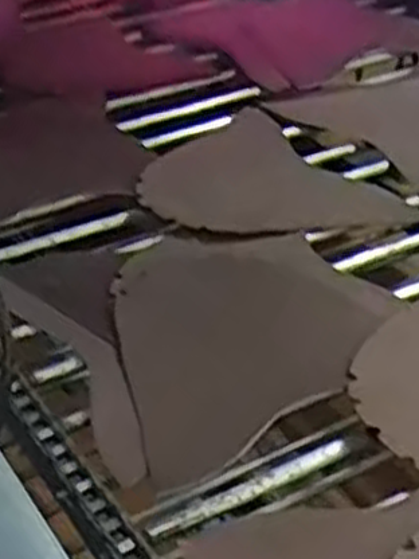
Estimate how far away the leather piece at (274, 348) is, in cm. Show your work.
Endpoints: (114, 304), (399, 304)
True span ≈ 22.9 cm
Span in pixels = 399 − 114 = 285 px
Focal length ≈ 950 px
Depth = focal length × true span / span in pixels = 950 × 22.9 / 285 = 76.3 cm
